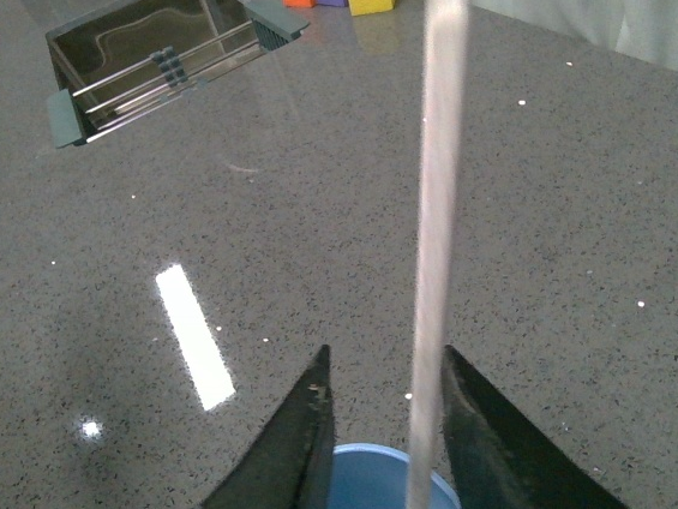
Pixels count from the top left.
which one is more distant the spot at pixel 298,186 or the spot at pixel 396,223 That would be the spot at pixel 298,186.
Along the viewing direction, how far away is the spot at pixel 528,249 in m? Maybe 0.331 metres.
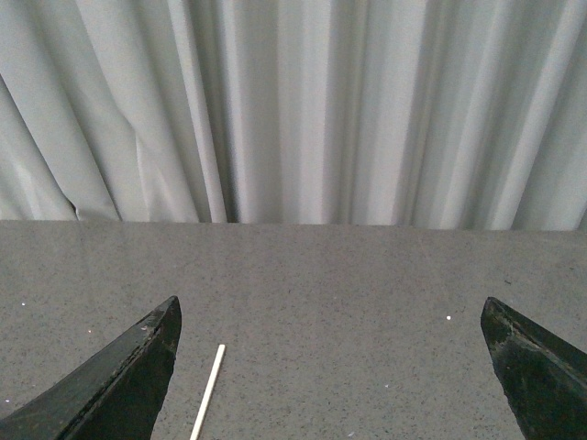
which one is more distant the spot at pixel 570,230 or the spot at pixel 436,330 That would be the spot at pixel 570,230.
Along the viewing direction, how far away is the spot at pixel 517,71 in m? Maybe 0.579 metres.
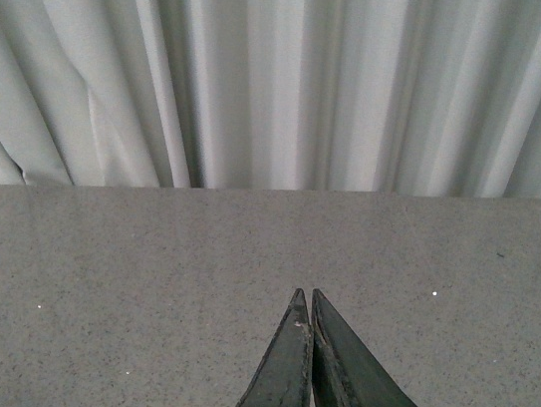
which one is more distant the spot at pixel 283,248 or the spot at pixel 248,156 That would be the spot at pixel 248,156.
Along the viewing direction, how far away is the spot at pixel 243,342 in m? Maybe 0.411 metres.
